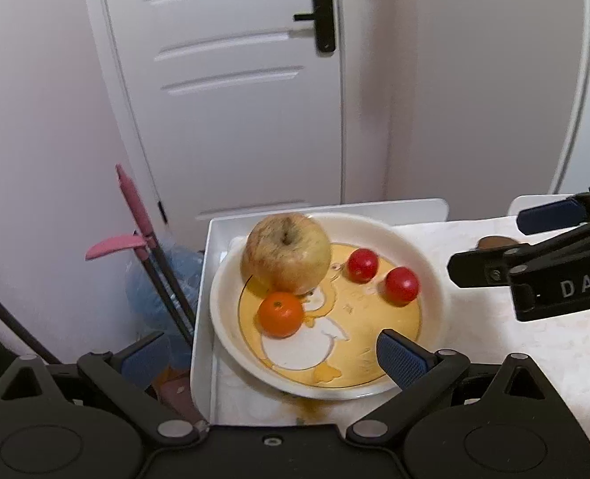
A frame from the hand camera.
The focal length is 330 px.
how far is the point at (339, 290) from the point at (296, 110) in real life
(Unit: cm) 97.0 centimetres
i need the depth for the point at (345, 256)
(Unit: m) 0.333 metres
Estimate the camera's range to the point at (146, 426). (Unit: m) 0.056 metres
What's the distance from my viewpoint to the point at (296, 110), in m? 1.123 metres
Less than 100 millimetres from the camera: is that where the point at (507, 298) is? No
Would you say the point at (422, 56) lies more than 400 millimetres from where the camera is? Yes
